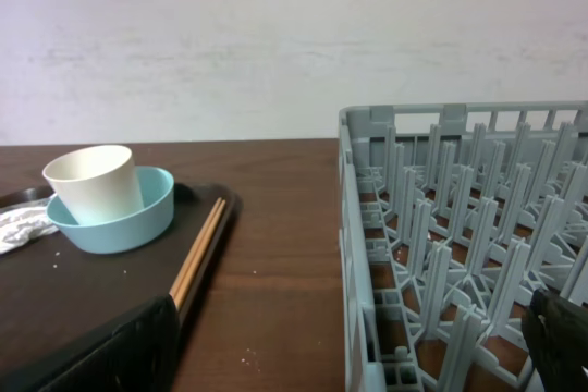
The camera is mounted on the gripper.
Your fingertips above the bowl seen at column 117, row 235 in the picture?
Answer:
No
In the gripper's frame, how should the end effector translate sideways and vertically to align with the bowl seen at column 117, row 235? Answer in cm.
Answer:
Left by 22.5 cm and down by 10.9 cm
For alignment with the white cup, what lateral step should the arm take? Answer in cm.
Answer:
Left by 22.1 cm
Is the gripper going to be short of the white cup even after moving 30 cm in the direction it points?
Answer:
No
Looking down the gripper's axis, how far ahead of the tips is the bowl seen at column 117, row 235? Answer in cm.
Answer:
22.3 cm
